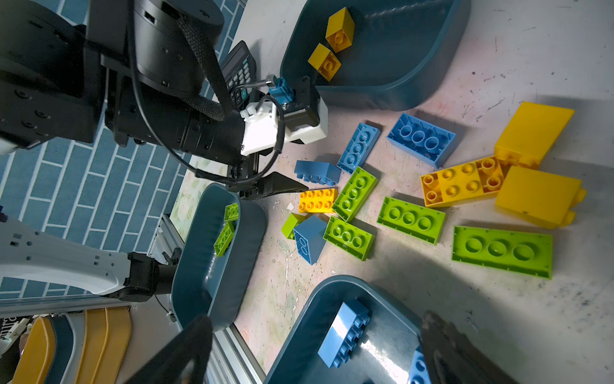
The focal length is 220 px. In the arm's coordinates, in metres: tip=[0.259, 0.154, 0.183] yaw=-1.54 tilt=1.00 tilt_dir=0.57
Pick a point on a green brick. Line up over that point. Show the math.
Green brick: at (512, 251)
Going straight down, the gripper lands at: (392, 304)
Error right in the image ≈ 0.085 m
Error up in the image ≈ 0.037 m
Image right, in the arm's axes = (cos(yaw), sin(yaw)) = (cos(-1.54), sin(-1.54)) = (0.031, -1.000)
Image up, in the arm's axes = (-sin(yaw), cos(yaw)) = (1.000, 0.031)
Move = error right × image right + error up × image up = 0.085 × (0.031, -1.000) + 0.037 × (1.000, 0.031) = (0.040, -0.084) m
New position = tip + move = (0.259, 0.154) + (0.040, -0.084) = (0.299, 0.070) m
Distance to move = √(0.040² + (-0.084)²) = 0.093 m
Already lined up (within 0.02 m)? 0.093 ≥ 0.02, so no
